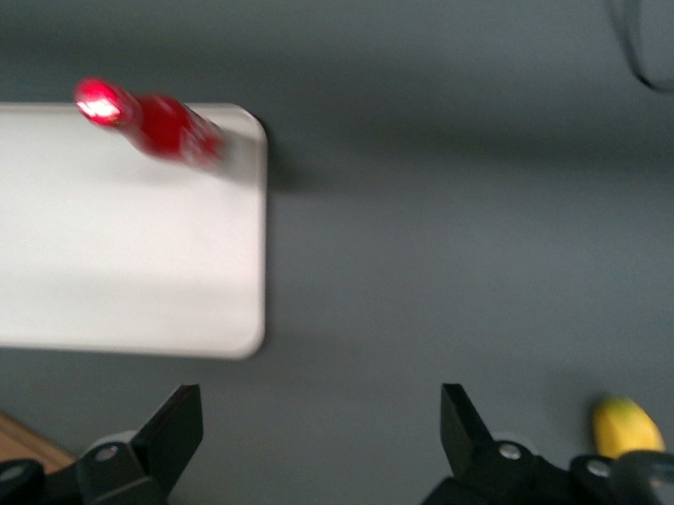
[request] What's the range from the camera to the spot at pixel (329, 177) in inches?
[reply] 16.8
[request] What's the range from the camera to the spot at pixel (437, 278) in inches?
[reply] 17.1
[request] What's the range from the camera to the spot at pixel (33, 392) in inches?
[reply] 18.2
[request] What's the range from the camera to the spot at pixel (384, 224) in inches?
[reply] 16.9
[request] What's the range from the camera to the spot at pixel (288, 36) in inches?
[reply] 16.4
[request] What's the range from the camera to the spot at pixel (359, 433) in inches?
[reply] 17.8
